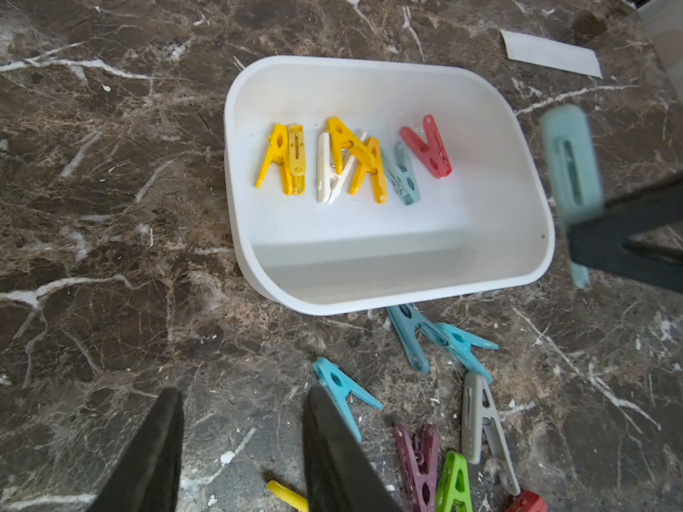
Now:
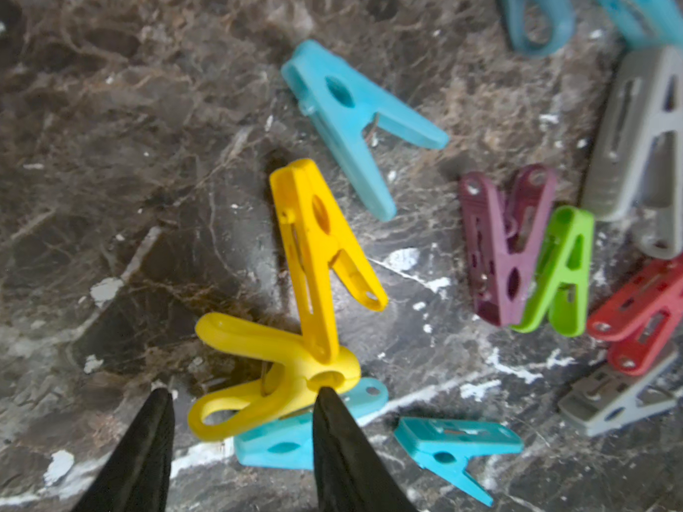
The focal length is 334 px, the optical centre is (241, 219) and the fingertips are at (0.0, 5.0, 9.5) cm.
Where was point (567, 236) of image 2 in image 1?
[453, 469]
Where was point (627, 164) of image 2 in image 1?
[474, 432]
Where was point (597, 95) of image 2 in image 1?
[457, 392]
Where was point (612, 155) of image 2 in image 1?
[468, 427]
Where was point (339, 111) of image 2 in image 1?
[336, 387]
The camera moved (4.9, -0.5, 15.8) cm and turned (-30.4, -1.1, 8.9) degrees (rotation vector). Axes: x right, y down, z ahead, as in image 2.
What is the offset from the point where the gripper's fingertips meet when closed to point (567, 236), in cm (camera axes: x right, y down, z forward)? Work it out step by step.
In image 1: (453, 469)
Lens distortion: small
With the camera's turn undone = (453, 469) rotated by (30.4, 1.1, -8.9) degrees = (441, 230)
Parallax in x = 441 - 567 = -126 px
Pixels from centre = 441 - 241 = 200 px
Depth = (focal length · move right - pixels from centre · move ahead) / parallax = (334 · 4.9 - 200 · 15.8) / (-126) = (1636.6 - 3160) / (-126) = -1523.4 / (-126) = 12.1 cm
Right of the camera = (x - centre x) · depth / focal length = (567 - 241) · 12.1 / 334 = 11.8 cm
Down from the camera = (y - centre y) · depth / focal length = (236 - 219) · 12.1 / 334 = 0.6 cm
From the fingertips = (right, down, depth) - fingertips = (11.8, 0.6, 12.1) - (0.0, 5.0, 9.5) = (11.8, -4.4, 2.6) cm
Between the fingers? no
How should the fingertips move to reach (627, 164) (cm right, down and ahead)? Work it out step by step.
In image 1: (474, 432)
Lens distortion: small
With the camera's turn undone = (474, 432) rotated by (30.4, 1.1, -8.9) degrees = (465, 201)
Parallax in x = 465 - 627 = -162 px
Pixels from centre = 465 - 241 = 224 px
Depth = (focal length · move right - pixels from centre · move ahead) / parallax = (334 · 4.9 - 224 · 15.8) / (-162) = (1636.6 - 3539.2) / (-162) = -1902.6 / (-162) = 11.7 cm
Right of the camera = (x - centre x) · depth / focal length = (627 - 241) · 11.7 / 334 = 13.5 cm
Down from the camera = (y - centre y) · depth / focal length = (164 - 219) · 11.7 / 334 = -1.9 cm
From the fingertips = (right, down, depth) - fingertips = (13.5, -1.9, 11.7) - (0.0, 5.0, 9.5) = (13.5, -6.9, 2.2) cm
Between the fingers? no
